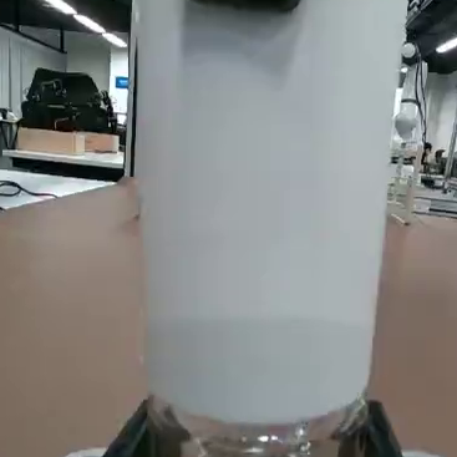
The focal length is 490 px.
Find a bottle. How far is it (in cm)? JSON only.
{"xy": [264, 106], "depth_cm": 9.8}
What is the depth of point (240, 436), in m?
0.119
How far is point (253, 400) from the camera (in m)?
0.115
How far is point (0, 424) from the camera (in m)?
0.228
